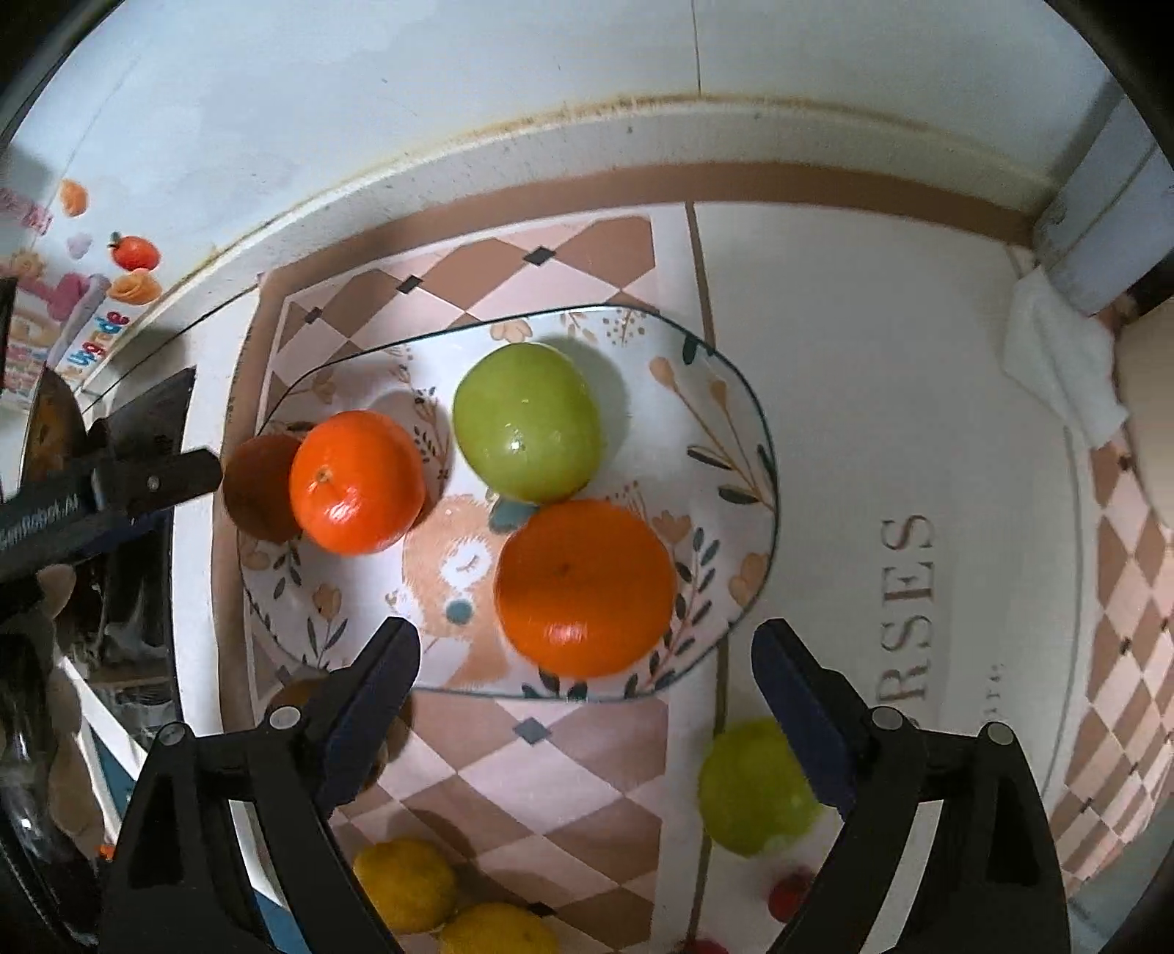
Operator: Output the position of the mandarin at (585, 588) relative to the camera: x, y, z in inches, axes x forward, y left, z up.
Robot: [5.3, 0.0, -1.1]
